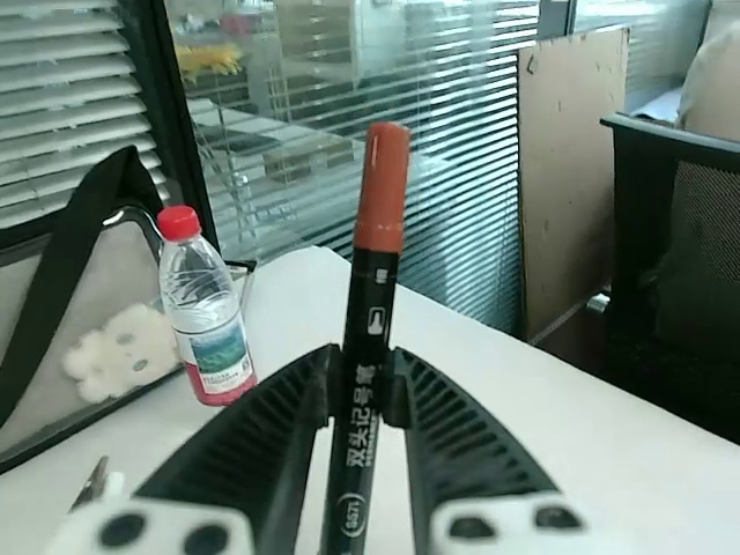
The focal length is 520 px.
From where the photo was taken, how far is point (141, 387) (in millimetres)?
527

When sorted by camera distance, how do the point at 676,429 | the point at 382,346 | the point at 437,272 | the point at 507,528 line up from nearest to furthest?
the point at 507,528 → the point at 382,346 → the point at 676,429 → the point at 437,272

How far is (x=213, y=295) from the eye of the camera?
1.388 ft

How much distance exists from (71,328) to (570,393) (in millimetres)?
481

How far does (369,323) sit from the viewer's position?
0.133 metres

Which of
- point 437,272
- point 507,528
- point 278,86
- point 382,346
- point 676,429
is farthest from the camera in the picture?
point 437,272

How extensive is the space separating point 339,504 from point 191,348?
0.329m

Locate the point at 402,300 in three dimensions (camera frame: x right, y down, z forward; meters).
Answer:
(0.028, 0.029, 0.682)

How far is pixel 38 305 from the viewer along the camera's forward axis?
1.481ft

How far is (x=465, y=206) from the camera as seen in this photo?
1156 mm

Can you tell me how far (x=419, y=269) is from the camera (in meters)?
1.107

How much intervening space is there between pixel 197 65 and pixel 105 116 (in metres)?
0.144

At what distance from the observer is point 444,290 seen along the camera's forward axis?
119.5 cm

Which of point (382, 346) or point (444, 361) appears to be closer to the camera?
point (382, 346)

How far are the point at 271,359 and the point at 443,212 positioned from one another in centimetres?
62.7

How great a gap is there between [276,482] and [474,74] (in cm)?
107.9

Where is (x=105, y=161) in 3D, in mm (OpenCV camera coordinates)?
(-259, -110, 492)

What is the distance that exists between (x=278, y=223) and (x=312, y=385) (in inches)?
28.57

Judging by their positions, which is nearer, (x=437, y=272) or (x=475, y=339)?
(x=475, y=339)

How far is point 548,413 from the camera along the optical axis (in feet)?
1.665

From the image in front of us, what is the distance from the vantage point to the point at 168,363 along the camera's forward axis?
0.514 m

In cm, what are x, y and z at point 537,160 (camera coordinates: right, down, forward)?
(31.7, -24.0, 106.5)

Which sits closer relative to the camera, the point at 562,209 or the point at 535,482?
the point at 535,482
